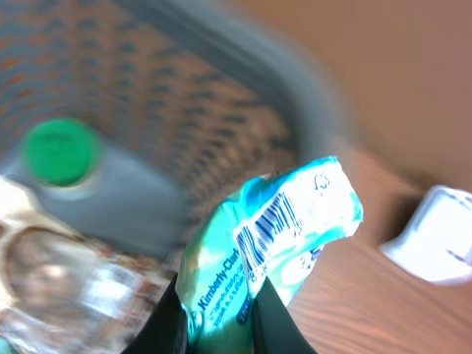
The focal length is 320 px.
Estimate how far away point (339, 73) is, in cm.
49.1
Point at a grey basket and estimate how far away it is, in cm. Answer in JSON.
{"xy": [152, 68], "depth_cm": 26.5}
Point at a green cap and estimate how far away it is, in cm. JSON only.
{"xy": [61, 141], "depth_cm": 32.8}
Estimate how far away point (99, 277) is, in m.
0.34
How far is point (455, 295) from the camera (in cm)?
52.5
